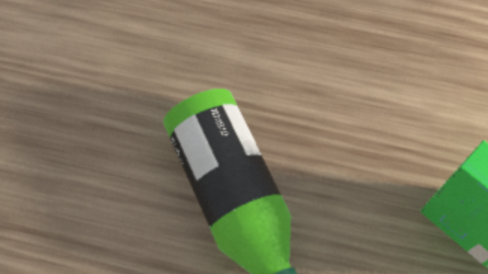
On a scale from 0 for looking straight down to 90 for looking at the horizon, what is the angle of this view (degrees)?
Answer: Around 20°
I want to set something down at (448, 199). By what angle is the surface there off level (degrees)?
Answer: Around 90°
